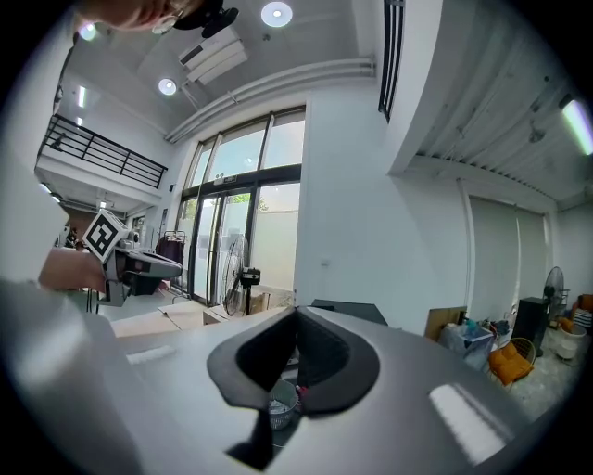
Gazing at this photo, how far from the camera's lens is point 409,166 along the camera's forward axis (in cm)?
135.0

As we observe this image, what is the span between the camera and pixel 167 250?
231.2cm

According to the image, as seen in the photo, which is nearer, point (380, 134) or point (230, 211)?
point (380, 134)

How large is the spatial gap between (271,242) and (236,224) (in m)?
0.802

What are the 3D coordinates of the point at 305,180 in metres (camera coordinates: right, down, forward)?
(0.118, -0.776, 1.780)

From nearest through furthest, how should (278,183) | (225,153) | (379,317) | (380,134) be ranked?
1. (379,317)
2. (380,134)
3. (278,183)
4. (225,153)

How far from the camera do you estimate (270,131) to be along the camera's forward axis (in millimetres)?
2454

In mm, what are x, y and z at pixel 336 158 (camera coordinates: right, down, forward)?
(538, -1076, 1682)

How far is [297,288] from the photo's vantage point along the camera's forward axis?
64.78 inches

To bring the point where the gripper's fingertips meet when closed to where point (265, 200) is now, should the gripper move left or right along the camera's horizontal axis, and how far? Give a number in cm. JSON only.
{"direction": "left", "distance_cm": 51.4}

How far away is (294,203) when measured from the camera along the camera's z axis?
6.959ft

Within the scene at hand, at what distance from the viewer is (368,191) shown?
152.3cm

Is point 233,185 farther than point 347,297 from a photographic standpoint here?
Yes

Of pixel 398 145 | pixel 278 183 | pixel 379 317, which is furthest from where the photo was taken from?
pixel 278 183

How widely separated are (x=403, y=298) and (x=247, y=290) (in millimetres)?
1666

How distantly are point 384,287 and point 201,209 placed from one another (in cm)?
359.2

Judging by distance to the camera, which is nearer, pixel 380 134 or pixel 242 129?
pixel 380 134

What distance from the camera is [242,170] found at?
98.94 inches

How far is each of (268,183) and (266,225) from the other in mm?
743

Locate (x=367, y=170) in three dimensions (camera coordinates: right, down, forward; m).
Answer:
(0.888, -0.860, 1.545)

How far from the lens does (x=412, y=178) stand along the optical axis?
1363 mm

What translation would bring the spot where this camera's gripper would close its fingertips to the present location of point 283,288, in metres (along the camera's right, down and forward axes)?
(-0.176, 0.684, 1.883)

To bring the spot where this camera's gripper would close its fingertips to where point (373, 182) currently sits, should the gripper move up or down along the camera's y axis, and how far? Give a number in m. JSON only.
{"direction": "up", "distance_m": 0.740}

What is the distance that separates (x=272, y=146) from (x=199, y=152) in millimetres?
2536

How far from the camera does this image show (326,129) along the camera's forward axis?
177.8 centimetres

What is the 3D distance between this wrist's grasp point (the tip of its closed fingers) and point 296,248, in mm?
1599

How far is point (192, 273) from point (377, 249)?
3435mm
